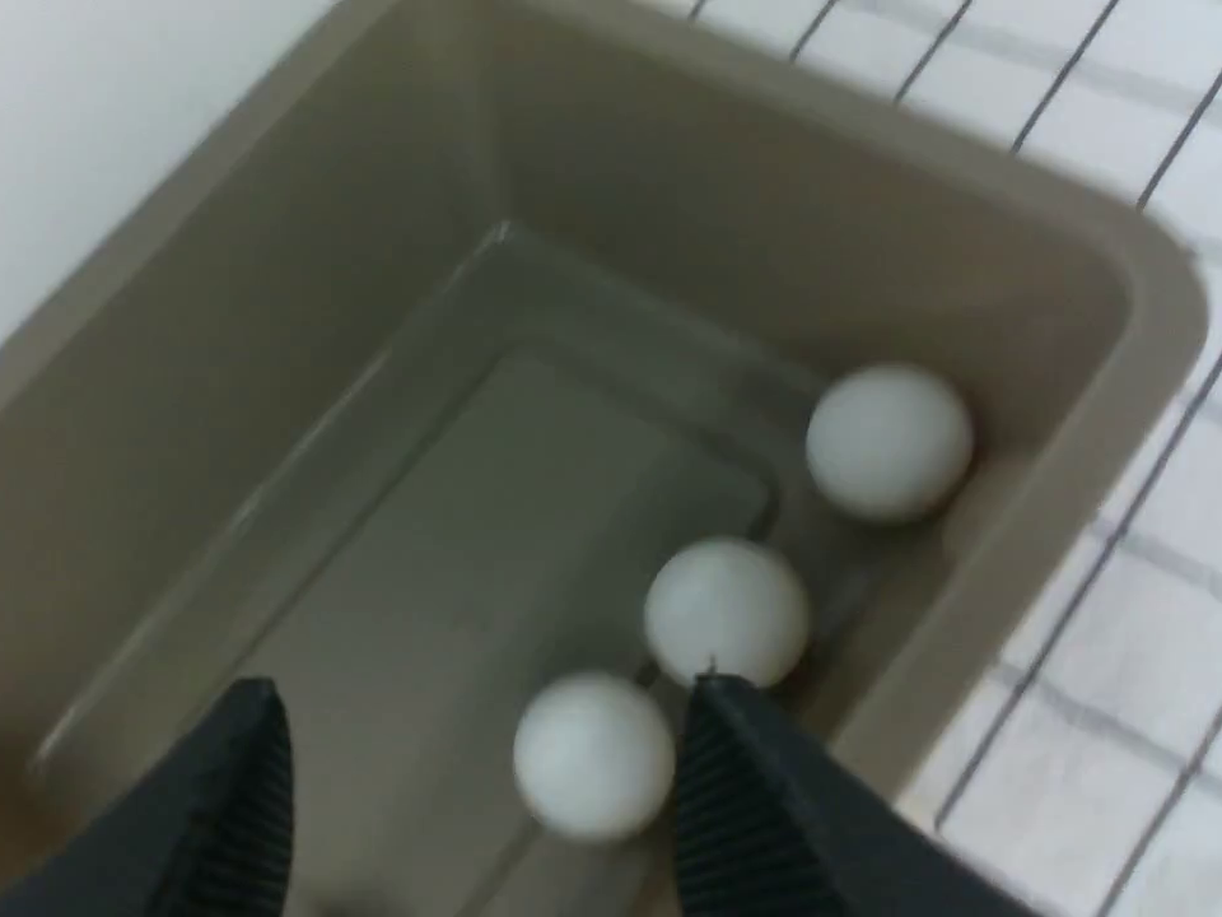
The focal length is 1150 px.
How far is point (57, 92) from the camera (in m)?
0.338
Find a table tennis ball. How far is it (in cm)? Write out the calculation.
Position in the image: (591, 734)
Edges: (593, 673), (593, 842)
Apparent size = 842 - 673 = 169 px
Physical size ~ 4.2 cm
Distance from the camera = focal length * physical size / apparent size = 1150 * 4.2 / 169 = 28.6 cm
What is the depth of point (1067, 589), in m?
0.296
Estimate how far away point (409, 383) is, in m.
0.356
